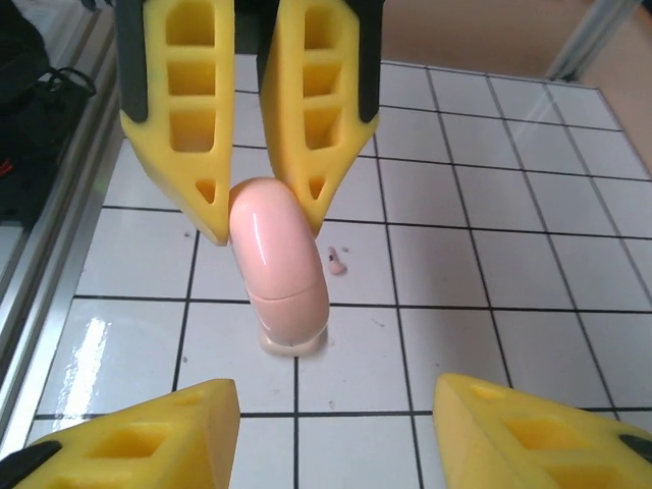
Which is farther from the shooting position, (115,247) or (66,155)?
(66,155)

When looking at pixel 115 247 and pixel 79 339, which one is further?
pixel 115 247

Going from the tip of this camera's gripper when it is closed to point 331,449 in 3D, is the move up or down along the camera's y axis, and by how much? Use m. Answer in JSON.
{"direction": "down", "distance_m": 0.127}

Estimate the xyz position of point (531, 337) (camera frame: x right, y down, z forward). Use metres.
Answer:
(0.207, 0.090, 0.402)

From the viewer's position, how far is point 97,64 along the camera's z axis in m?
0.511

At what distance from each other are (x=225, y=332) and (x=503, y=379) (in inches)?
10.29

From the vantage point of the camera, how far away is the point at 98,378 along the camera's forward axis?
1.060ft

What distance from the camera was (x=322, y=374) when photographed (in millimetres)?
353

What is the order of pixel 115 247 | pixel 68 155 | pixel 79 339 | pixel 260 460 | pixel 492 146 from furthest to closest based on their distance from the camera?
1. pixel 492 146
2. pixel 68 155
3. pixel 115 247
4. pixel 79 339
5. pixel 260 460

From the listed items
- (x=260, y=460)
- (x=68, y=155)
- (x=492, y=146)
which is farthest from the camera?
(x=492, y=146)

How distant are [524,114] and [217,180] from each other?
0.620m

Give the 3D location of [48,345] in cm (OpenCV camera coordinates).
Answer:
(-23.1, 8.1, 33.2)

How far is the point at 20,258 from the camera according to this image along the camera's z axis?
36.6 centimetres

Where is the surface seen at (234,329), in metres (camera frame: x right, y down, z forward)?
(-0.082, 0.073, 0.361)

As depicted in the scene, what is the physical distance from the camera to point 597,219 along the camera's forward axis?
0.505m

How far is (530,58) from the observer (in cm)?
69.9

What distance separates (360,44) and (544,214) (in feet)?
1.547

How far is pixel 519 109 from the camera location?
602 millimetres

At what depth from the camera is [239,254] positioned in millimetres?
99

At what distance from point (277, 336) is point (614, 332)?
0.452 m

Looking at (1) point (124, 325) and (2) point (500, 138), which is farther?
(2) point (500, 138)

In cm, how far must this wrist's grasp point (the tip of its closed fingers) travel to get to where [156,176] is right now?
7.0

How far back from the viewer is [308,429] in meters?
0.327

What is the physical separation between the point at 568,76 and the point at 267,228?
816mm

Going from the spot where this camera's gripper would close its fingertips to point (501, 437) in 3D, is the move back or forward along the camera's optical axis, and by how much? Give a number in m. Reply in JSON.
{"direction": "back", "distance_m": 0.031}

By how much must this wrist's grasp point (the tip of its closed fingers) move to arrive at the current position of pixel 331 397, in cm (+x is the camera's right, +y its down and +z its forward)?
(0.3, 9.3, 25.0)

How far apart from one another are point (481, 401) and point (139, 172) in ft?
1.458
